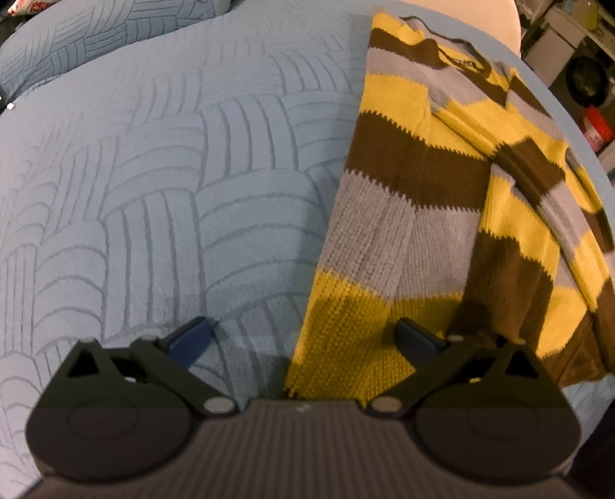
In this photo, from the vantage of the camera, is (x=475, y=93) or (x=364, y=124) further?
(x=475, y=93)

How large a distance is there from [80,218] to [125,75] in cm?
18.8

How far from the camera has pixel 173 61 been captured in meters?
0.236

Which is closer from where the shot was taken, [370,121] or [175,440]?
[175,440]

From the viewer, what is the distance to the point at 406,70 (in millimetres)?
230

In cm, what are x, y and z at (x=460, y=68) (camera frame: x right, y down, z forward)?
(22.7, -28.6, 30.8)

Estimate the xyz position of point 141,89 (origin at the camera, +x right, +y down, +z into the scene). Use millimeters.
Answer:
(-164, -173, 215)

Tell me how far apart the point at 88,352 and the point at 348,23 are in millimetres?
482

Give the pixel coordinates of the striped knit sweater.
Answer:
(415, 192)

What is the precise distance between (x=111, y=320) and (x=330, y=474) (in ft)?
0.524

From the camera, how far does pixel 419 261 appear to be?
172 mm

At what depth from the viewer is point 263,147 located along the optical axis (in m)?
0.203

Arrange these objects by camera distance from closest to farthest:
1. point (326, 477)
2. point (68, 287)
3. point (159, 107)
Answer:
point (326, 477) → point (68, 287) → point (159, 107)

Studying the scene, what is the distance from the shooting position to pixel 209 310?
0.156m

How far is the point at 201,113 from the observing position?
210 mm

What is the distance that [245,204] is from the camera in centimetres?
18.5

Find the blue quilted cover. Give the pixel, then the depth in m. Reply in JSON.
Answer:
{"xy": [173, 173], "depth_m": 0.186}

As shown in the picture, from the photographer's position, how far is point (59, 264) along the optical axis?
0.491 ft

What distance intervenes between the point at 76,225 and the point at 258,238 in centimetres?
14.0
